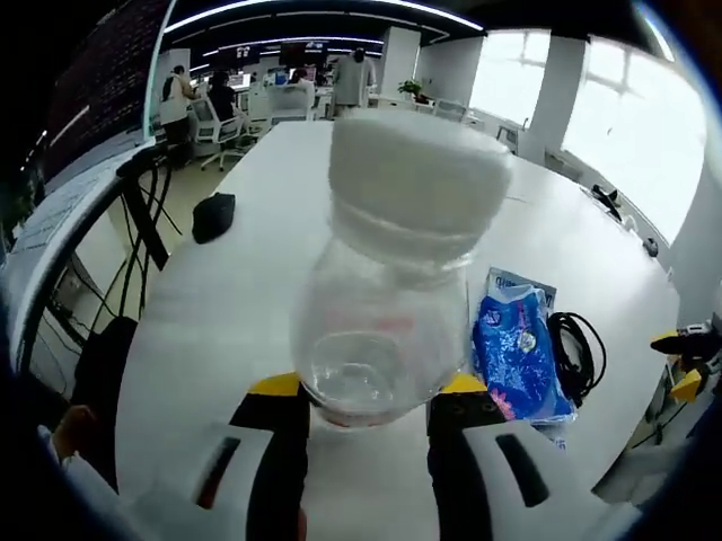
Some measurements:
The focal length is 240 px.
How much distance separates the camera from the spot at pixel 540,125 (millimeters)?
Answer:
2059 mm.
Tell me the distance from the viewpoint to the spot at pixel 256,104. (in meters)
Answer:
2.588 m.
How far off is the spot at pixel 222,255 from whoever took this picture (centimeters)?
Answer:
24.3 cm.
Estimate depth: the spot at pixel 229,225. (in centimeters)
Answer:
27.6 cm.
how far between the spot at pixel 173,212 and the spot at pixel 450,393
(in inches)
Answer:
87.0 in.
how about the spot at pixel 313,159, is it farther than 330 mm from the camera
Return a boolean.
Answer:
True
